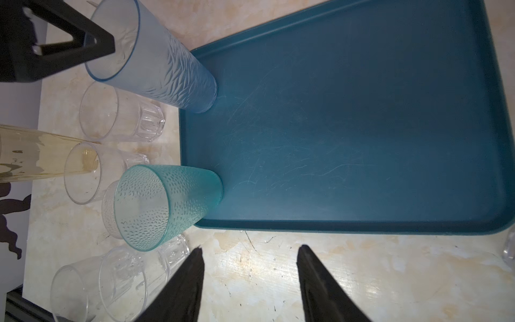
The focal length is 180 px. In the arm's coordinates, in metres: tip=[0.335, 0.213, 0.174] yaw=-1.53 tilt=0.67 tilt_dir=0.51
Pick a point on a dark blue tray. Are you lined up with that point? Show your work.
Dark blue tray: at (353, 133)
Spot straight below the gripper: (292, 210)
Error right in the image ≈ 0.077 m
Error up in the image ≈ 0.093 m
Image right, in the arm's axes = (cos(yaw), sin(yaw)) = (cos(-1.53), sin(-1.53)) = (0.041, -0.999)
Image up, in the arm's axes = (-sin(yaw), cos(yaw)) = (0.999, 0.041)
Move = error right · image right + error up · image up = 0.077 · (0.041, -0.999) + 0.093 · (0.999, 0.041) = (0.096, -0.073) m
New position = tip + move = (0.335, 0.213) + (0.096, -0.073) = (0.431, 0.140) m
Distance to move = √(0.096² + (-0.073)²) = 0.121 m
Lined up (within 0.02 m)? 0.121 ≥ 0.02, so no
